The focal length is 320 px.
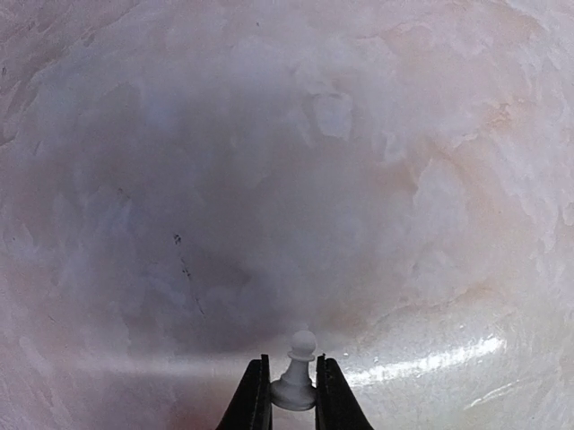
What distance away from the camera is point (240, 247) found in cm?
11.0

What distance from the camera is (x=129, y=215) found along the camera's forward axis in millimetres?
109

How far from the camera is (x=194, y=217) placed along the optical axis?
10.9cm

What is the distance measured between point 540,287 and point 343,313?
0.321ft

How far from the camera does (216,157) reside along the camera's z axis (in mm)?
108

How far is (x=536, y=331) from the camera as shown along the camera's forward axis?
0.12 m

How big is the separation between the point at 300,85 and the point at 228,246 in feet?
0.21

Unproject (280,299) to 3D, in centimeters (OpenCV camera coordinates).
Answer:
(-0.3, 3.0, 11.2)

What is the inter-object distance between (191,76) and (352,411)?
11.7cm

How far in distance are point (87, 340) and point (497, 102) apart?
20.4 centimetres

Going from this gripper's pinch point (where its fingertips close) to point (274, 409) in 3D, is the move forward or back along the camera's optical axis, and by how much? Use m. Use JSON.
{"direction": "back", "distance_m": 0.030}

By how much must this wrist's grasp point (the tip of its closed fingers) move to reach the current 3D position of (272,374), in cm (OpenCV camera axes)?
(-0.7, 1.2, 2.0)

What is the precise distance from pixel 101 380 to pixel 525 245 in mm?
199

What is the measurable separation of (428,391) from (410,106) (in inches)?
4.73

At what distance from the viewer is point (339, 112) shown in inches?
4.22

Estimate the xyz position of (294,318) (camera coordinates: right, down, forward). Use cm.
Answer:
(0.2, 3.8, 11.2)

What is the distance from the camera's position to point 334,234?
110 mm

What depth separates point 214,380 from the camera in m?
0.11

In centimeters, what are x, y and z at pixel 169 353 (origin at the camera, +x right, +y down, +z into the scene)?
(-4.7, 5.5, 11.3)

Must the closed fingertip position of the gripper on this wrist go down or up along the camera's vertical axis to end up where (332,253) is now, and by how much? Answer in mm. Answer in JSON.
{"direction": "up", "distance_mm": 37}

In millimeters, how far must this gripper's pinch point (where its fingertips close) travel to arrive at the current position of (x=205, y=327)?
38

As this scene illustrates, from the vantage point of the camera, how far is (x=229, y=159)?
0.11 metres
